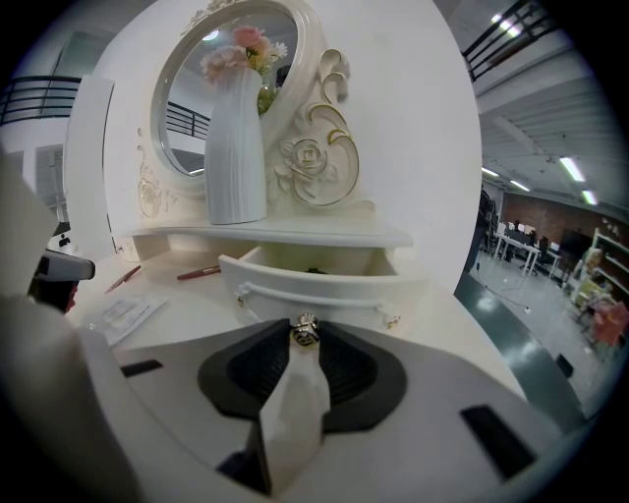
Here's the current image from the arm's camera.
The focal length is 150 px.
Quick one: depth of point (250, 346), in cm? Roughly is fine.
Around 6 cm.
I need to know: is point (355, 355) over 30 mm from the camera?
yes
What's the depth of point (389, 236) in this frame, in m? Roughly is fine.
Point (389, 236) sits about 0.14 m away.
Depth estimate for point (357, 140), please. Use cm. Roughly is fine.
It's about 21 cm away.
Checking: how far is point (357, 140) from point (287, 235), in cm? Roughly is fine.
Around 21 cm, point to point.
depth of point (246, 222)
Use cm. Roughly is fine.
That's 19 cm.
